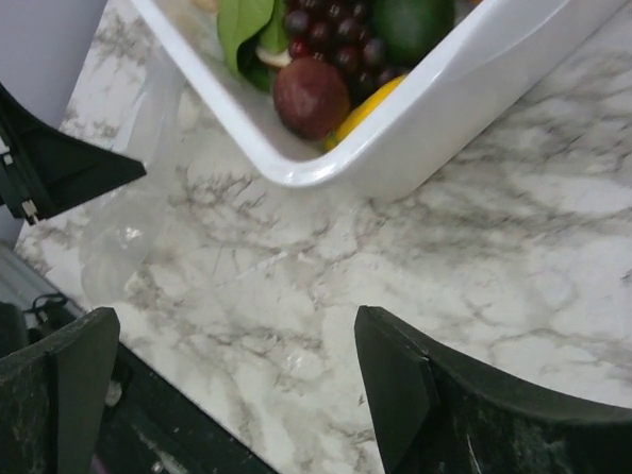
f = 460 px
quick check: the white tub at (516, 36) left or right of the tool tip Right.
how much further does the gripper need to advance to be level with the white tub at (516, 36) 14.6 cm.
